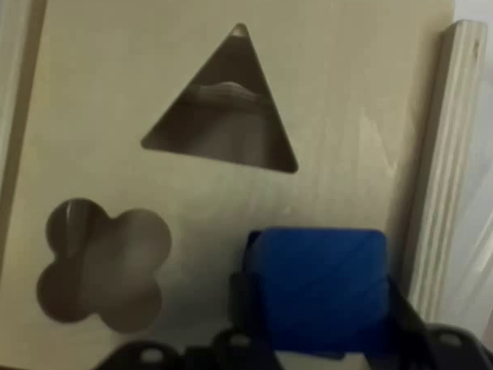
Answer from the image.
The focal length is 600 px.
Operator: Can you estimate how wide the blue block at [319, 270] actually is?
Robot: Probably around 3.2 centimeters.
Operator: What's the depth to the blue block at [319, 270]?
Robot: Approximately 14.1 centimeters.
